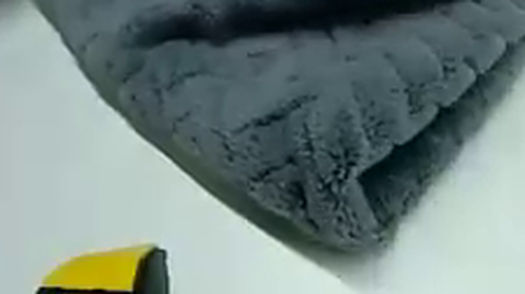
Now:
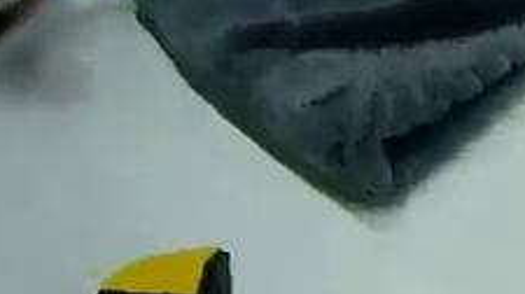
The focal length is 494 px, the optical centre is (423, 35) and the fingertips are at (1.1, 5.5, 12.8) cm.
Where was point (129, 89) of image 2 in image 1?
[33, 94]
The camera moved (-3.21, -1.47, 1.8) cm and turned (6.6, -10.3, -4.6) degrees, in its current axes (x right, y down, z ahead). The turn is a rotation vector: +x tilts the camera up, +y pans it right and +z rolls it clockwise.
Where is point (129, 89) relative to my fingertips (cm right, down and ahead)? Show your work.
Same point in image 1: (33, 94)
Lens distortion: too large to triangulate
Depth by eye ≈ 24.9 cm
Right of the camera ≈ -17.1 cm
Down from the camera ≈ 3.2 cm
From the fingertips = (right, down, depth) - fingertips = (-17.1, 3.2, 24.9) - (1.1, 5.5, 12.8) = (-18.2, -2.3, 12.1) cm
Between the fingers? no
